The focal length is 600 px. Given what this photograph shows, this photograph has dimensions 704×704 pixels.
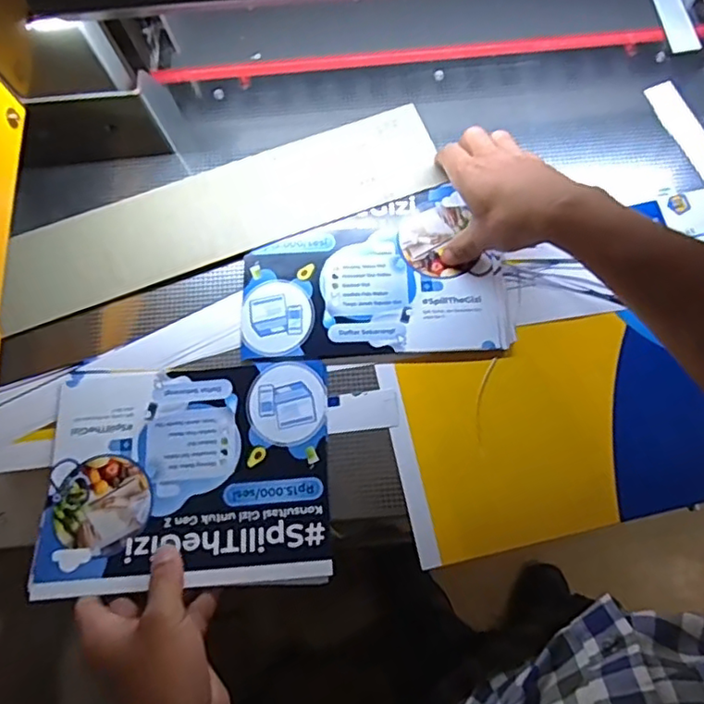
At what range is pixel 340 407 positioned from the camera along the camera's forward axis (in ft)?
1.583

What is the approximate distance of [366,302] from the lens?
49.8cm

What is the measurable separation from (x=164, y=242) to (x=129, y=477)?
0.199 metres

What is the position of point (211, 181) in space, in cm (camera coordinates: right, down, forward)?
(-12.6, -15.4, 53.5)

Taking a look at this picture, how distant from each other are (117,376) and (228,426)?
0.101 meters

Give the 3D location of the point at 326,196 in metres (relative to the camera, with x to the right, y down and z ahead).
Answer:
(-0.023, -0.139, 0.530)

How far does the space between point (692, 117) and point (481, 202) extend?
266 mm

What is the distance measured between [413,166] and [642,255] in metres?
0.244

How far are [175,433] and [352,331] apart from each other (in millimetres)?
161

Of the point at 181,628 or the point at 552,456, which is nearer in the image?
the point at 181,628

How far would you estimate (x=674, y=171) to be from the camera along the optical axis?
20.33 inches

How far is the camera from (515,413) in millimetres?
477

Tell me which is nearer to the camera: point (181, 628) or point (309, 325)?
point (181, 628)

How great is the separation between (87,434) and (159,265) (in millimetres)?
151

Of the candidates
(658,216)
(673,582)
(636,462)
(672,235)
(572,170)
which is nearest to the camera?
(672,235)

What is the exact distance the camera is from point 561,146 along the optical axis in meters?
0.563

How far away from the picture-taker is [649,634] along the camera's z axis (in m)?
0.379

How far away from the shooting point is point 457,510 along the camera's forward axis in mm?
458

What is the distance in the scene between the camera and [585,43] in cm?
56.6

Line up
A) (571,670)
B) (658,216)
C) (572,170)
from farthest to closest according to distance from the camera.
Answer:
(572,170)
(658,216)
(571,670)

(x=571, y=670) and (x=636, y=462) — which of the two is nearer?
(x=571, y=670)

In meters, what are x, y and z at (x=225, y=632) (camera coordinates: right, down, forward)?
(-0.159, 0.352, 0.795)

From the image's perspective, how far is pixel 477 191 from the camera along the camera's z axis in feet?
1.383
